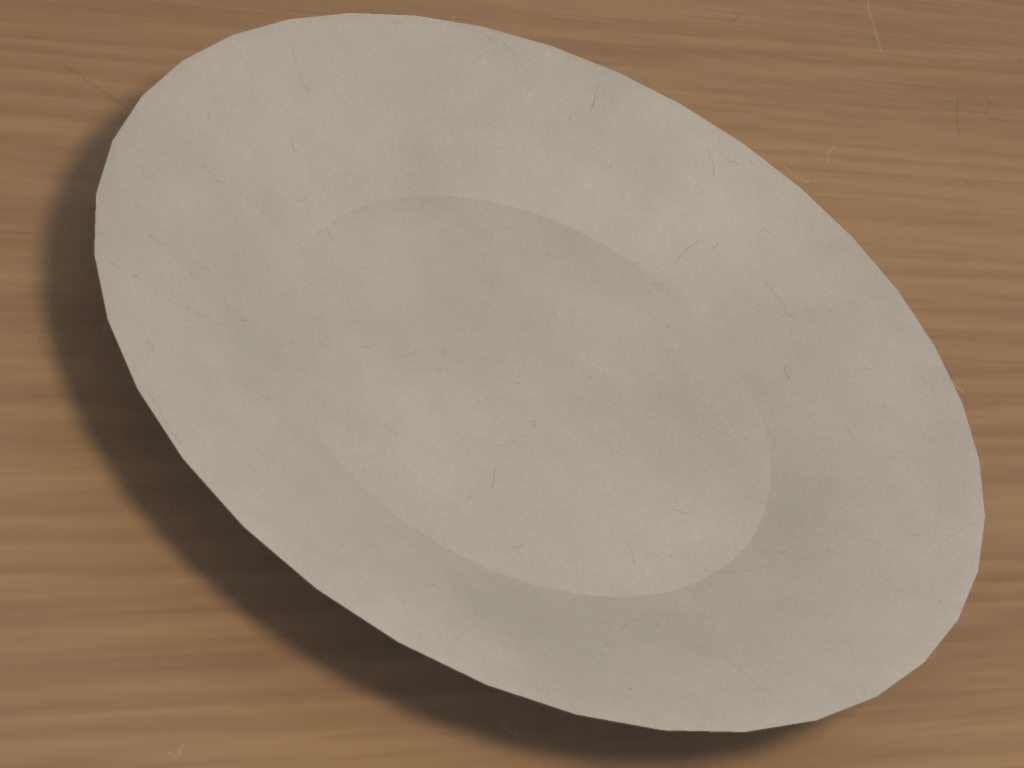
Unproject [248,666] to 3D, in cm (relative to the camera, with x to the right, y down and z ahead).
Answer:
(-4.4, 4.7, 41.6)

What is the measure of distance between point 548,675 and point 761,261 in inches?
5.66

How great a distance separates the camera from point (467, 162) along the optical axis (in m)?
0.52

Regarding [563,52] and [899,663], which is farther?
[563,52]

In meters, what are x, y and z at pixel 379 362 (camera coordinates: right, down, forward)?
(-0.025, -0.004, 0.474)

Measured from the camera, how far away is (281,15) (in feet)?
1.79

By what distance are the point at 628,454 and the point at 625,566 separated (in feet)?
0.10

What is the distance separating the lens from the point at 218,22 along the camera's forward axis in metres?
0.53

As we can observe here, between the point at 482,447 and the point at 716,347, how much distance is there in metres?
0.07

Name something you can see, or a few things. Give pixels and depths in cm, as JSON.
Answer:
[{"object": "plate", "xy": [539, 372], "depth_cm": 49.1}]

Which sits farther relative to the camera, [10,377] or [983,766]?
[983,766]

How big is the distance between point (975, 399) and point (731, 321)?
0.210ft

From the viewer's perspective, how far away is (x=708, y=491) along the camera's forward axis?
487 millimetres

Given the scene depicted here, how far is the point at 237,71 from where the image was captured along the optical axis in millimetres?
496

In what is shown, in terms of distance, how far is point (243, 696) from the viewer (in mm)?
411

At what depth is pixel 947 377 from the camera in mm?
519

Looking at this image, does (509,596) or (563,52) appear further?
(563,52)

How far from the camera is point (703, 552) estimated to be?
0.47 metres
